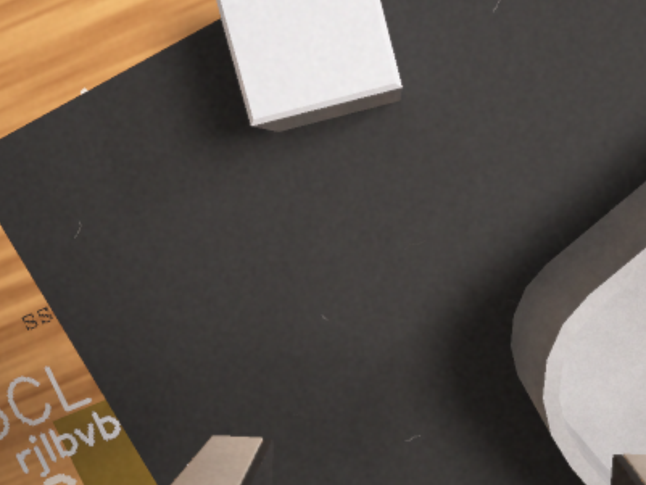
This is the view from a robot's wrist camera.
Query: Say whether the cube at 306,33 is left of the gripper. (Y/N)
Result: Y
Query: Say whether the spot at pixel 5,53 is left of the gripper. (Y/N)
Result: Y
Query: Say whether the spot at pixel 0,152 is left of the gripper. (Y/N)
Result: Y
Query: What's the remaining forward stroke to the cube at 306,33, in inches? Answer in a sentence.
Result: Moving straight along its axis, the tool tip reaches the level of the cube at 306,33 after 2.0 in.
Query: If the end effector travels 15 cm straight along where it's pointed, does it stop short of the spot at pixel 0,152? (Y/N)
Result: N
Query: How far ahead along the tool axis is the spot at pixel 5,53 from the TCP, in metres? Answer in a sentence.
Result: Counting only the direction the gripper points, the spot at pixel 5,53 is ahead of the jaw tips by 0.089 m.
